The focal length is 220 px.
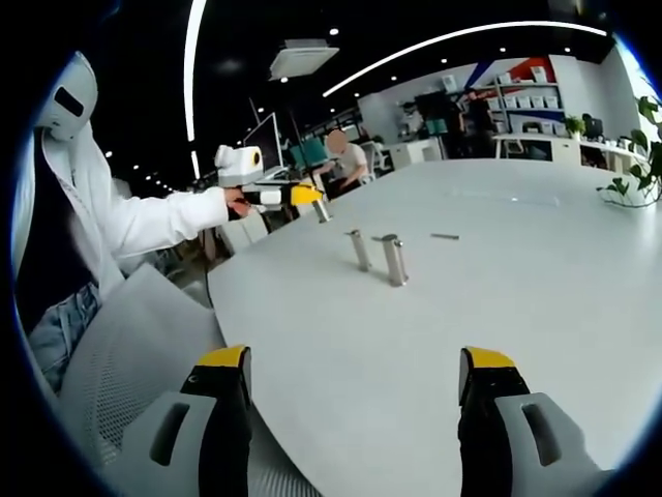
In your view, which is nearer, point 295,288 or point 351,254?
point 295,288

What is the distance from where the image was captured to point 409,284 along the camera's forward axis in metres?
0.269

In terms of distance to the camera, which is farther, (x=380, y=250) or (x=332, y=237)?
(x=332, y=237)

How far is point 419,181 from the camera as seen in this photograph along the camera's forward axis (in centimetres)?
72.1

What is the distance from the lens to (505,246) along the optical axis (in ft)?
0.845

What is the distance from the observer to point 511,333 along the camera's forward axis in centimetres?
14.9

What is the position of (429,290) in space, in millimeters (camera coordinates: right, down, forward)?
(102, 44, 246)

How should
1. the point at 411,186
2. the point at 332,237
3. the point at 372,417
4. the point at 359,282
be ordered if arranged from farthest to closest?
the point at 411,186 > the point at 332,237 > the point at 359,282 > the point at 372,417

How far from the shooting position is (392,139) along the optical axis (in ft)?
15.977

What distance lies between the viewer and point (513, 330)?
0.494 ft

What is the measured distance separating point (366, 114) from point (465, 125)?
269.0 cm

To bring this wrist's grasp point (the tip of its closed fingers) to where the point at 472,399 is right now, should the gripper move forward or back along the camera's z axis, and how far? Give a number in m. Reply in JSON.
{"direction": "back", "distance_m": 0.072}

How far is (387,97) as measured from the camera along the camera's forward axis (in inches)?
176.67

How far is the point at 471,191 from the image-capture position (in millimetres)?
496

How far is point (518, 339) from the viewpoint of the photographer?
0.140 meters

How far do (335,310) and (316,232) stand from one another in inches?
12.44

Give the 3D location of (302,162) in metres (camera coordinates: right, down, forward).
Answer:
(-0.388, -0.866, 1.931)

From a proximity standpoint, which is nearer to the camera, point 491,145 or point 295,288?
point 295,288

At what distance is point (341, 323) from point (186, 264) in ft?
14.831

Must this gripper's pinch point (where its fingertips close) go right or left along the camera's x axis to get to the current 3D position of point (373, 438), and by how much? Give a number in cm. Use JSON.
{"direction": "right", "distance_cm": 1.8}

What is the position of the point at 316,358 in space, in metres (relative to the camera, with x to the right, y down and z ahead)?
(-0.029, 0.109, 0.208)

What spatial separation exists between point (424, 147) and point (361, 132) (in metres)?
2.520

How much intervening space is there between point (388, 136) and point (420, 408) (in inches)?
227.38

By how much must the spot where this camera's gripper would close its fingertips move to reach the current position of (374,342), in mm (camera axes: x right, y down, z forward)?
(27, 27, 81)

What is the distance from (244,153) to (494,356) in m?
0.387

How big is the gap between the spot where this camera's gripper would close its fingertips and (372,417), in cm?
6.9

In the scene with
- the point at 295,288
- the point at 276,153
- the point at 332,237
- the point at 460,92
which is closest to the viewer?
the point at 295,288
